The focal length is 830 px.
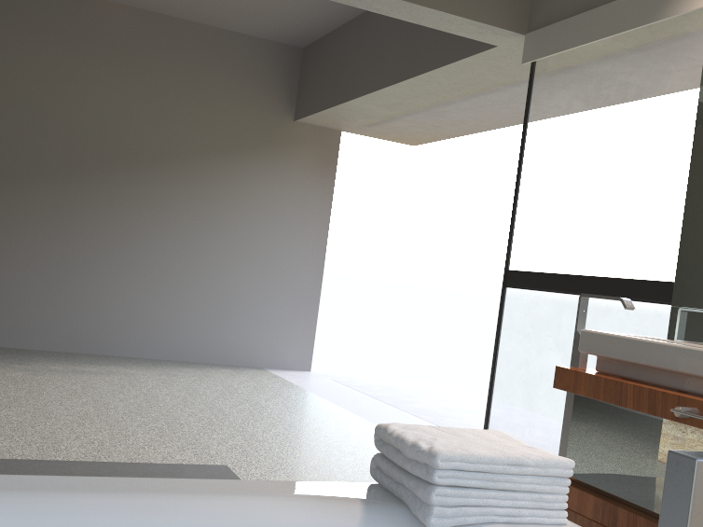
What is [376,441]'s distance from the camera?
1761mm

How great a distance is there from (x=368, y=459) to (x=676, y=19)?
21.4 ft

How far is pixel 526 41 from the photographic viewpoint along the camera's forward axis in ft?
14.3

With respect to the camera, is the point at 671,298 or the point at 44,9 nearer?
the point at 671,298

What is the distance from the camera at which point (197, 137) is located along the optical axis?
738 cm

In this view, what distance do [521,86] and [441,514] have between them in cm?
432

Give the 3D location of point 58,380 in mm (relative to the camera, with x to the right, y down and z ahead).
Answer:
(-1974, 785, 5536)

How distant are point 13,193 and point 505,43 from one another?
430cm

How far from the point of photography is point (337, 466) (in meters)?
4.06

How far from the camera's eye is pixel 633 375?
2.84 metres

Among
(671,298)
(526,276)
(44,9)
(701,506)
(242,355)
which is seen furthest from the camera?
(242,355)

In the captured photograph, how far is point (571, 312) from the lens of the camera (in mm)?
6291

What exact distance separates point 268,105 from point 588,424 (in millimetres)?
5362

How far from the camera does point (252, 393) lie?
6.07m

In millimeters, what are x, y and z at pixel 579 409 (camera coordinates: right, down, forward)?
(824, 526, 2983)

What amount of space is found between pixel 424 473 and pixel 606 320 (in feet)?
15.4

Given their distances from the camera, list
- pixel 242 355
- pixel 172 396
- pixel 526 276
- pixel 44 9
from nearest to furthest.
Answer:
pixel 526 276, pixel 172 396, pixel 44 9, pixel 242 355

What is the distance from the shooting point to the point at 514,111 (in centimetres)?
616

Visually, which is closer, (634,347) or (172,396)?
(634,347)

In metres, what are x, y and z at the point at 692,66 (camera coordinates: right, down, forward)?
(3.52, -2.03, 8.61)

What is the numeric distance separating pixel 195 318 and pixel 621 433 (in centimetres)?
519

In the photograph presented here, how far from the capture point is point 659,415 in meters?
2.57

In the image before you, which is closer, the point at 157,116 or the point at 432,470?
the point at 432,470
